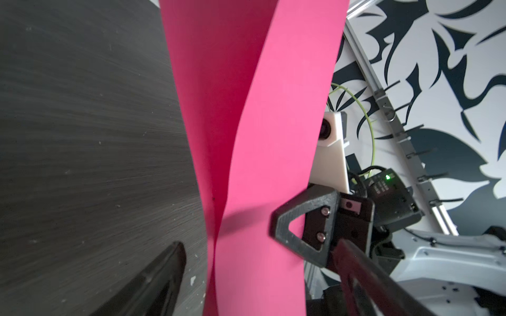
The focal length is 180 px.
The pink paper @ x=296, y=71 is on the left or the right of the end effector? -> Right.
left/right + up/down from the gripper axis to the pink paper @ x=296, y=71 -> Move the gripper 1.8 cm right and 8.3 cm up.
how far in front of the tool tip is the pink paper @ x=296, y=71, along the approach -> The pink paper @ x=296, y=71: 2.5 cm.
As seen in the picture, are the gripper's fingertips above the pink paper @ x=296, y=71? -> No.
